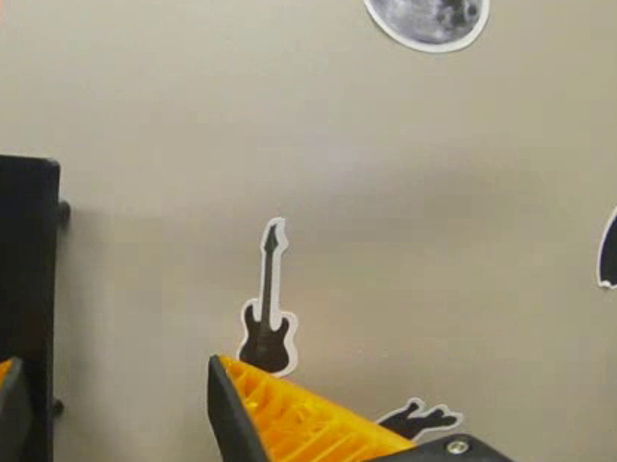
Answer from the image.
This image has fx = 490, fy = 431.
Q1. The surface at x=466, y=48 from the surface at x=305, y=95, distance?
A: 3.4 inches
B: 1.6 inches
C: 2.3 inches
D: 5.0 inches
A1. C

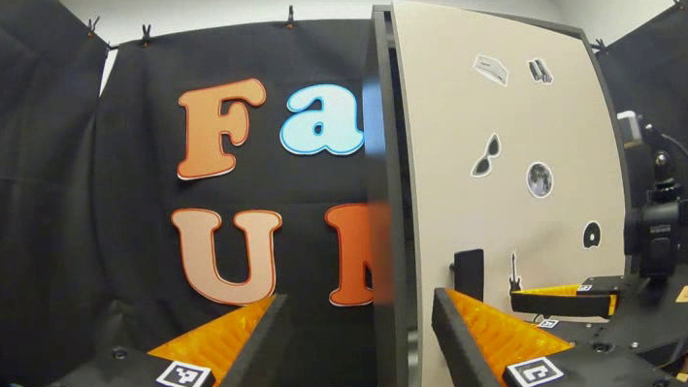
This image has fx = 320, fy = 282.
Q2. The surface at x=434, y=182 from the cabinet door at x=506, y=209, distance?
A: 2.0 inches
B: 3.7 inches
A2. B

